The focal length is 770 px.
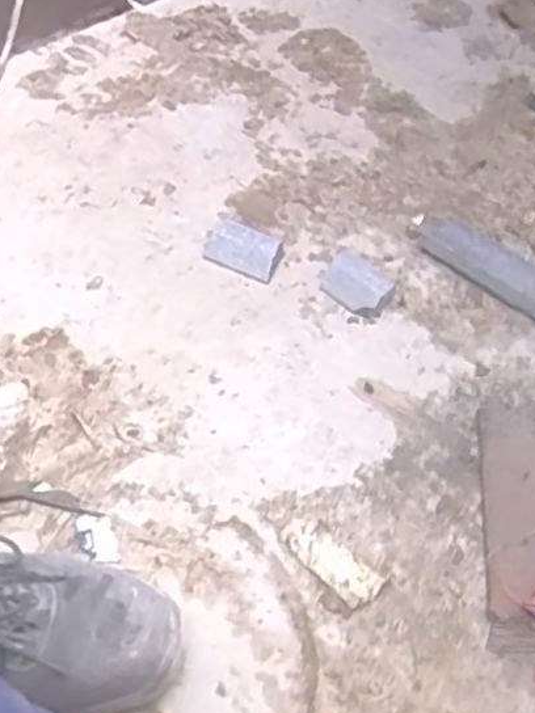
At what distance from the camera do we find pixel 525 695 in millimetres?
559

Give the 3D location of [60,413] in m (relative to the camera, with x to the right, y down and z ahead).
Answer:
(-0.191, 0.053, 0.725)

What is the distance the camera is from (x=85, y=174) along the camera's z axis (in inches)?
36.93

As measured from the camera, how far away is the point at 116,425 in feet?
2.348

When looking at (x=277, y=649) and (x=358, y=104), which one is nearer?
(x=277, y=649)

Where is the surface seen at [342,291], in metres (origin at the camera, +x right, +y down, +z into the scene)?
(0.080, -0.068, 0.802)

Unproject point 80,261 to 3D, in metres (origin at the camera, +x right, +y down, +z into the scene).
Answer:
(-0.200, -0.102, 0.846)

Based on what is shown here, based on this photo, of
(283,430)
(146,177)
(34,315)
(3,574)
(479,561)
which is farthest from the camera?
(146,177)

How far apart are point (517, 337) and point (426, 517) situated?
0.229 meters

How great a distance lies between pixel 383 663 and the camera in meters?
0.577

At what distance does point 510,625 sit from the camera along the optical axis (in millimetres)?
586

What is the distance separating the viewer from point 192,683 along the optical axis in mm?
569

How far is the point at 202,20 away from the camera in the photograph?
1.140 meters

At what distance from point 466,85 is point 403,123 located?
143mm

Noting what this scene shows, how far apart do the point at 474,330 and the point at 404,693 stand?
14.48 inches

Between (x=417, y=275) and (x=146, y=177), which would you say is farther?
(x=146, y=177)

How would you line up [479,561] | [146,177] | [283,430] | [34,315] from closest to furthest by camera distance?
[479,561] < [283,430] < [34,315] < [146,177]

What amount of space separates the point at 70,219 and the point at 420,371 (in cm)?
43.6

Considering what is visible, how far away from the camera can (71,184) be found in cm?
93.1

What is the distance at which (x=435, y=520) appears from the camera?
2.115ft

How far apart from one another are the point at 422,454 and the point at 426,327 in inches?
6.03

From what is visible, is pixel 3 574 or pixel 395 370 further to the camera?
pixel 395 370

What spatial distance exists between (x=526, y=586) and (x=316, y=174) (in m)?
0.545
